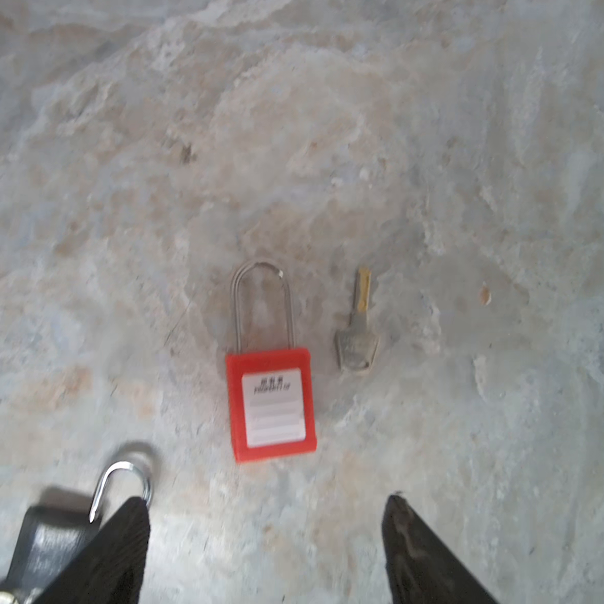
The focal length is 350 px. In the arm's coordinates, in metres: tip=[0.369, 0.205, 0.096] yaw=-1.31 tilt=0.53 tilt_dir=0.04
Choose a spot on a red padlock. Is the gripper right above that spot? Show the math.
Red padlock: pixel (272, 404)
Where the gripper would land: (236, 445)
Error right in the image ≈ 0.016 m
Error up in the image ≈ 0.016 m
Image right, in the arm's axes = (cos(yaw), sin(yaw)) = (cos(-1.31), sin(-1.31)) = (0.258, -0.966)
Image up, in the arm's axes = (-sin(yaw), cos(yaw)) = (0.966, 0.258)
Move = error right × image right + error up × image up = 0.016 × (0.258, -0.966) + 0.016 × (0.966, 0.258) = (0.020, -0.011) m
Target = tip + move = (0.369, 0.205) + (0.020, -0.011) = (0.389, 0.194) m
Length of the move = √(0.020² + (-0.011)²) = 0.023 m
Lined up (within 0.02 m)? 0.023 ≥ 0.02, so no
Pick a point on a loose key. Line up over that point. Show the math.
Loose key: pixel (357, 335)
Where the gripper would land: (236, 445)
Error right in the image ≈ 0.065 m
Error up in the image ≈ 0.045 m
Image right, in the arm's axes = (cos(yaw), sin(yaw)) = (cos(-1.31), sin(-1.31)) = (0.258, -0.966)
Image up, in the arm's axes = (-sin(yaw), cos(yaw)) = (0.966, 0.258)
Move = error right × image right + error up × image up = 0.065 × (0.258, -0.966) + 0.045 × (0.966, 0.258) = (0.060, -0.051) m
Target = tip + move = (0.369, 0.205) + (0.060, -0.051) = (0.429, 0.154) m
Length of the move = √(0.060² + (-0.051)²) = 0.079 m
Lined up before moving (within 0.02 m)? 0.079 ≥ 0.02, so no
